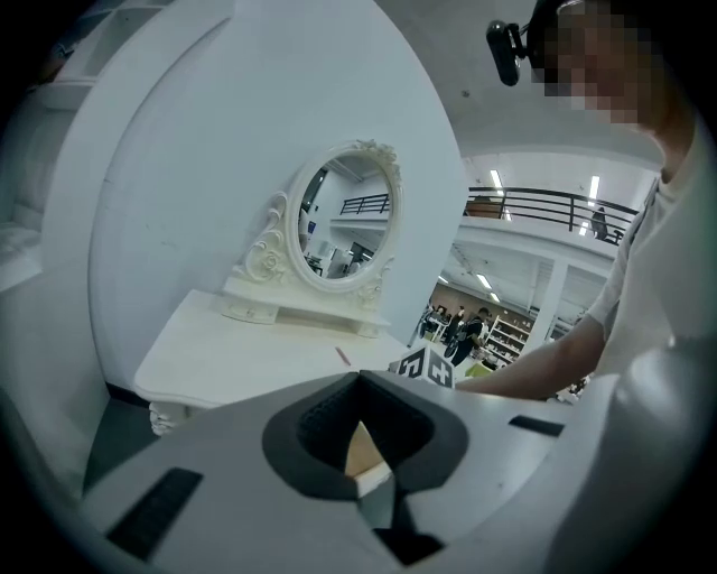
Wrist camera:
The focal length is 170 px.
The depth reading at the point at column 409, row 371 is 217mm.
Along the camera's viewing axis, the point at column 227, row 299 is 425mm out.
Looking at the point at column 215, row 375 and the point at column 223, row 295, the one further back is the point at column 223, row 295.
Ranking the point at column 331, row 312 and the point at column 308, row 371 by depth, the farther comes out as the point at column 331, row 312.
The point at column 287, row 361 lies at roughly 394mm from the camera.
